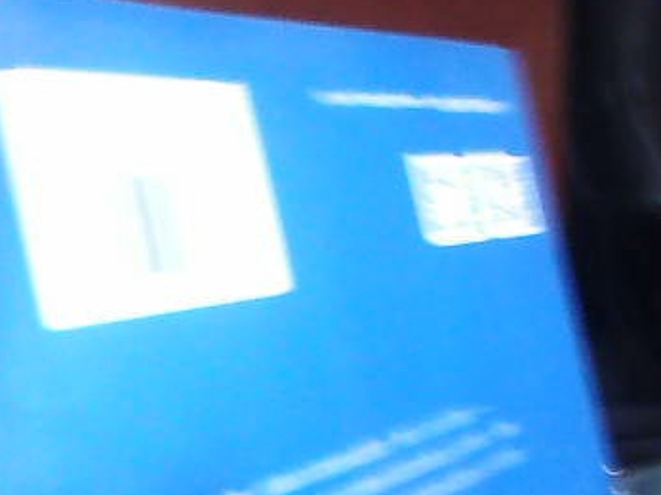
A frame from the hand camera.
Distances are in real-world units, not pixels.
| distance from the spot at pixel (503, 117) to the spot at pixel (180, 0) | 0.100 m |
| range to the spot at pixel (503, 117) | 0.243 m |
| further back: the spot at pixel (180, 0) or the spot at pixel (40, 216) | the spot at pixel (180, 0) |
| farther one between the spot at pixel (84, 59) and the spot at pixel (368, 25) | the spot at pixel (368, 25) |
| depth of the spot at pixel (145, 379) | 0.144 m |
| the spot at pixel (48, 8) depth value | 0.147 m |
